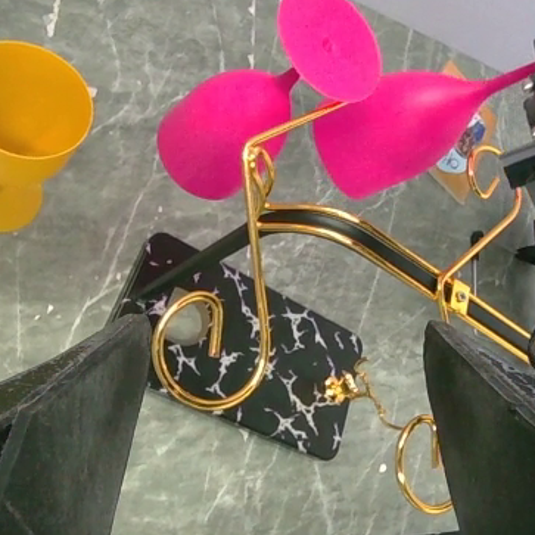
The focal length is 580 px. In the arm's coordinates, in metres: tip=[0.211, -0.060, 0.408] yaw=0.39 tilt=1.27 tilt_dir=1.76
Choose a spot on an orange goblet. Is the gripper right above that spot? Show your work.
Orange goblet: pixel (21, 100)
Where the gripper would land: (33, 411)
Error right in the image ≈ -0.058 m
Error up in the image ≈ 0.206 m
Image right, in the arm's axes = (cos(yaw), sin(yaw)) = (cos(0.39), sin(0.39)) = (0.925, 0.380)
Image up, in the arm's axes = (-sin(yaw), cos(yaw)) = (-0.380, 0.925)
Move = error right * image right + error up * image up = -0.058 * (0.925, 0.380) + 0.206 * (-0.380, 0.925) = (-0.132, 0.169) m
New position = tip + move = (0.211, -0.060) + (-0.132, 0.169) = (0.079, 0.109) m
Distance to move = sqrt((-0.132)^2 + 0.169^2) = 0.214 m
Lined up (within 0.02 m)? 0.214 >= 0.02, so no
